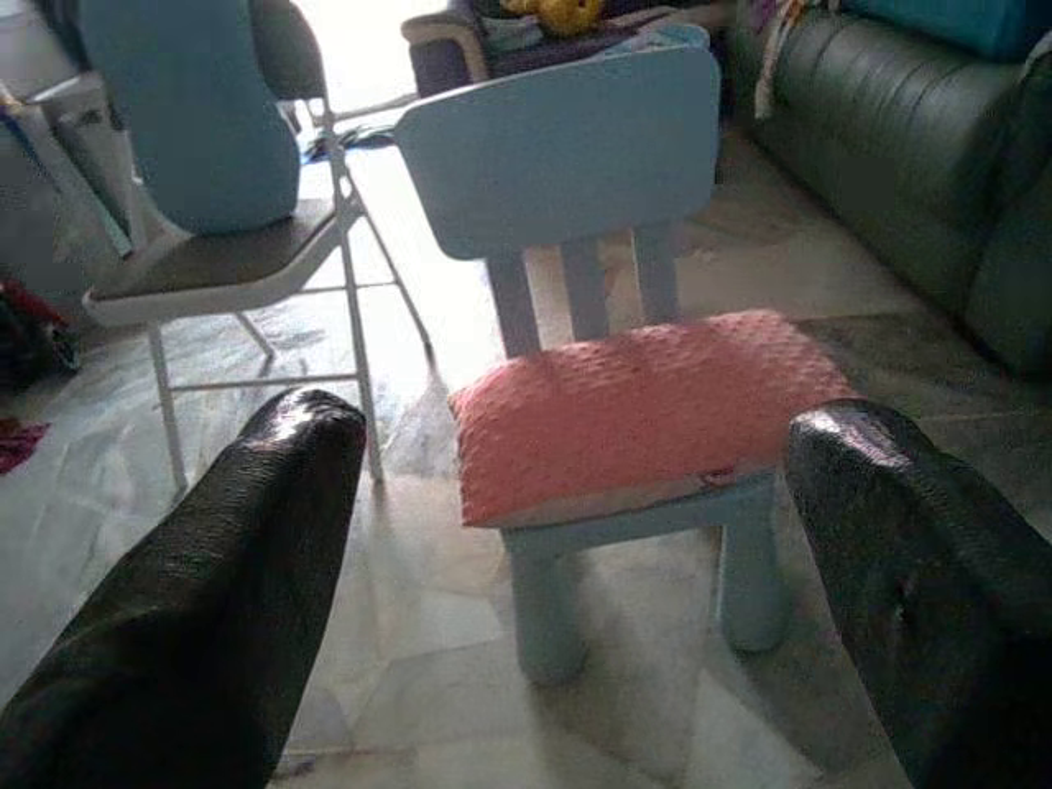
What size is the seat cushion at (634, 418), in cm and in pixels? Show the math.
True size ≈ 38.6 cm
Opposite edges: (461, 458), (838, 372)
Apparent size = √((838 - 461)² + (458 - 372)²) = 387 px
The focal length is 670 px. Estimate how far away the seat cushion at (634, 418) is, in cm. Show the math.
Distance from the camera = focal length · true size / apparent size = 670 · 38.6 / 387 = 66.8 cm
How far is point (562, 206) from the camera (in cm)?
74.3
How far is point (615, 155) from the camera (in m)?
0.722
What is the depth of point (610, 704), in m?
0.811
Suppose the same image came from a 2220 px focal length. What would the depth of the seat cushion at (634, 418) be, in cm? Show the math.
Distance from the camera = focal length · true size / apparent size = 2220 · 38.6 / 387 = 221.4 cm
